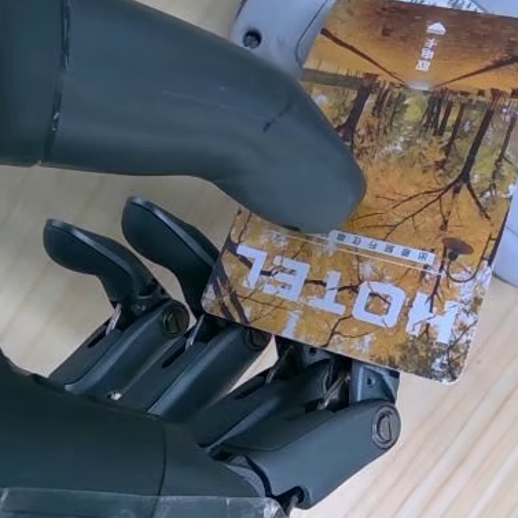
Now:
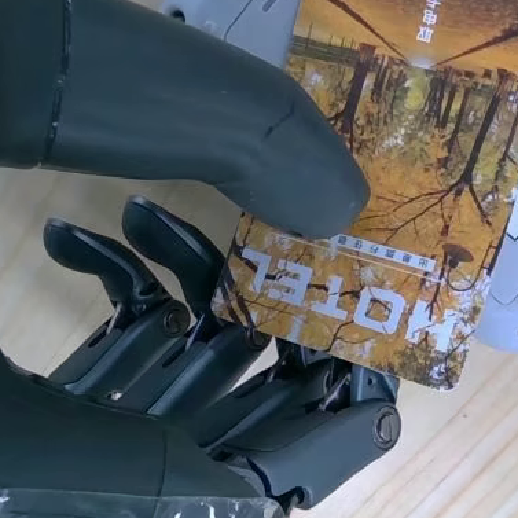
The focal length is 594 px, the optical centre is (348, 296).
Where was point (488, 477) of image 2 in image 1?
[507, 420]
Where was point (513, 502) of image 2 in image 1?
out of view
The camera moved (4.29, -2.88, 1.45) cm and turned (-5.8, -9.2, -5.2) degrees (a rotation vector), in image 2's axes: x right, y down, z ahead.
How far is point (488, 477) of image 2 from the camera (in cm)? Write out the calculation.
Same point in image 1: (507, 420)
Lens distortion: small
With the camera's turn undone = (507, 420) rotated by (5.8, 9.2, 5.2) degrees = (601, 382)
Parallax in x = 601 − 488 = 113 px
Pixels from centre = 601 − 348 = 253 px
Depth = (focal length × move right − pixels from centre × move ahead) / parallax = (594 × 4.29 − 253 × 1.45) / 113 = (2548.26 − 366.85) / 113 = 2181.41 / 113 = 19.3 cm
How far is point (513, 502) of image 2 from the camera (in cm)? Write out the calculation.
Same point in image 1: out of view, so can't triangulate
Estimated depth ≈ 19.6 cm
